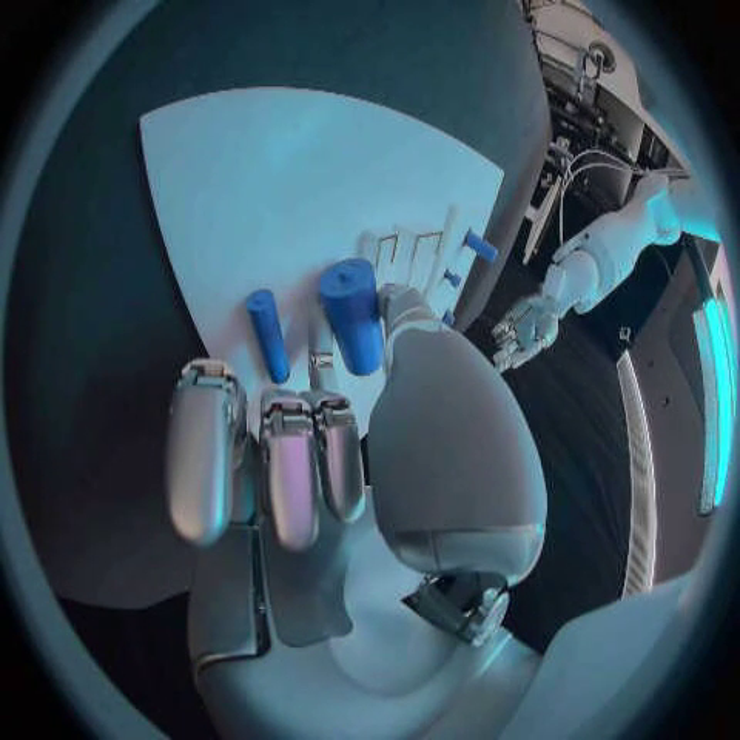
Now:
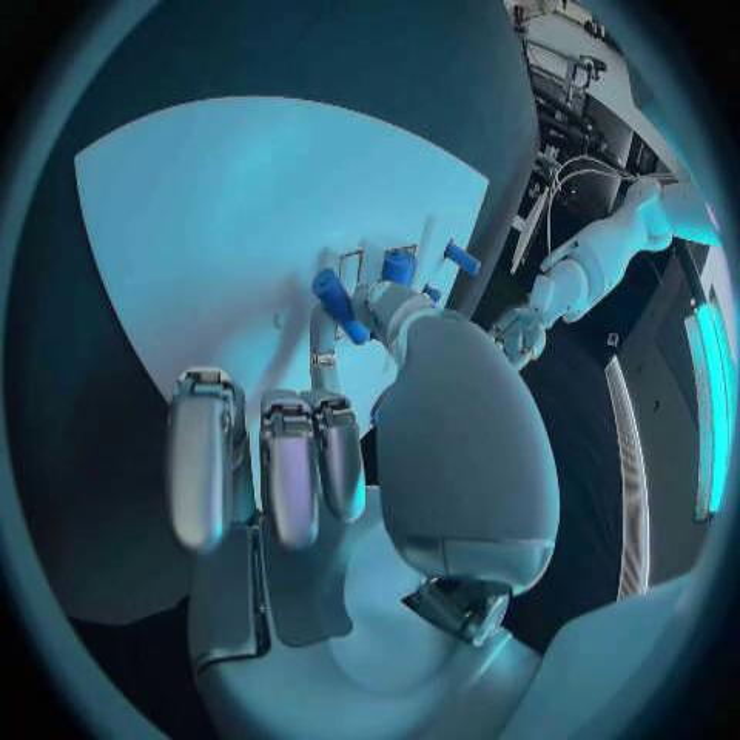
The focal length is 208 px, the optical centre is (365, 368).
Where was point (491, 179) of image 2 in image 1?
[505, 171]
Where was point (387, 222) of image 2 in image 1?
[415, 211]
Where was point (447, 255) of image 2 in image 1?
[466, 242]
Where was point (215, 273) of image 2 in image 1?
[270, 248]
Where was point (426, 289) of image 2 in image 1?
[447, 274]
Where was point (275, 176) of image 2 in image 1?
[326, 164]
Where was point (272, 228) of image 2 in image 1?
[321, 211]
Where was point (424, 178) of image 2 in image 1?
[447, 170]
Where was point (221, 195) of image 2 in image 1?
[280, 176]
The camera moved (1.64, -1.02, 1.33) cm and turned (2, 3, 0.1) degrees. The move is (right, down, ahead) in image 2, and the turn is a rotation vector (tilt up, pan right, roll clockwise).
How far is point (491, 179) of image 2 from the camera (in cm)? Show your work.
Match in image 1: (505, 171)
Lens distortion: too large to triangulate
Estimated depth ≈ 23.7 cm
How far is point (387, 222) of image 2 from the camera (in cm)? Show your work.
Match in image 1: (415, 211)
Lens distortion: too large to triangulate
Estimated depth ≈ 14.3 cm
